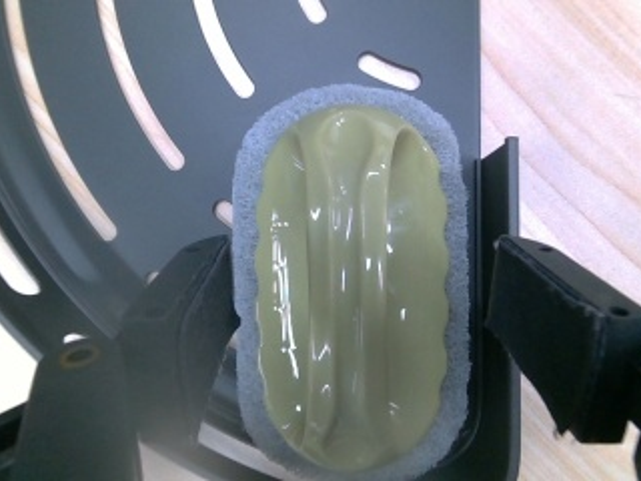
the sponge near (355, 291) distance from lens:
10.1 cm
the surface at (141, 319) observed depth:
7.1 cm
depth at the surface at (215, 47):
17.6 cm
